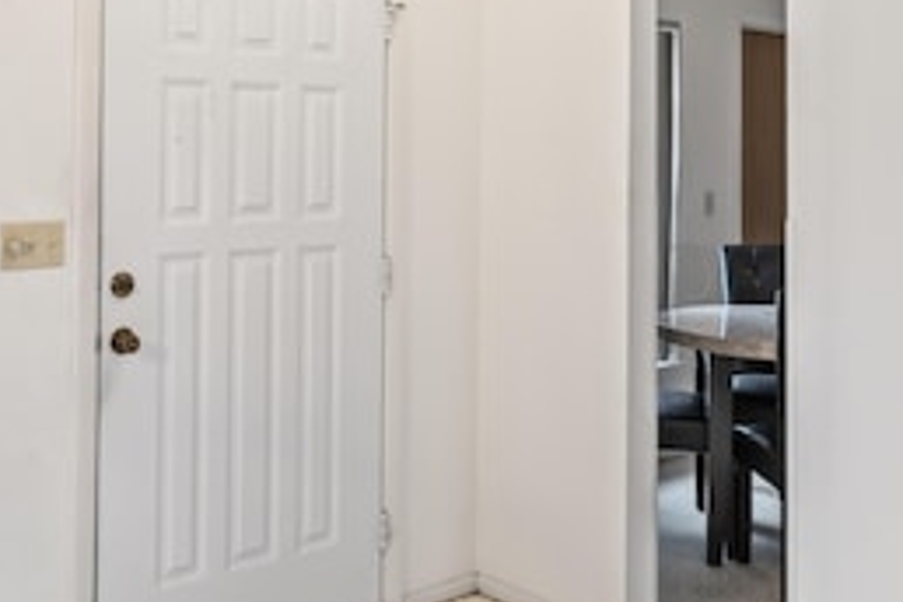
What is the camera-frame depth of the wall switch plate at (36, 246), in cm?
253.6
